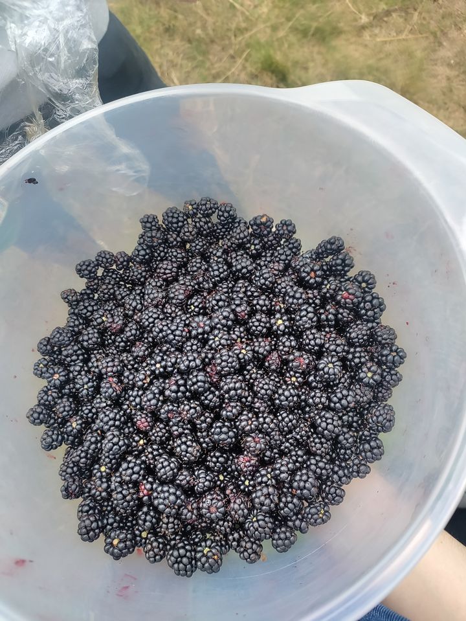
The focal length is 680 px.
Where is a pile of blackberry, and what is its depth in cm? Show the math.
Position in the image: (216, 387)
Endpoints: (79, 532), (345, 252)
Apparent span = sqrt((345 - 79)^2 + (532 - 252)^2) = 386 px
Real span ≈ 22.0 cm
Depth = focal length * real span / apparent span = 680 * 22.0 / 386 = 38.8 cm
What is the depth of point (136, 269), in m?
0.415
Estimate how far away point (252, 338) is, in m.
0.395
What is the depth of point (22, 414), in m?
0.411
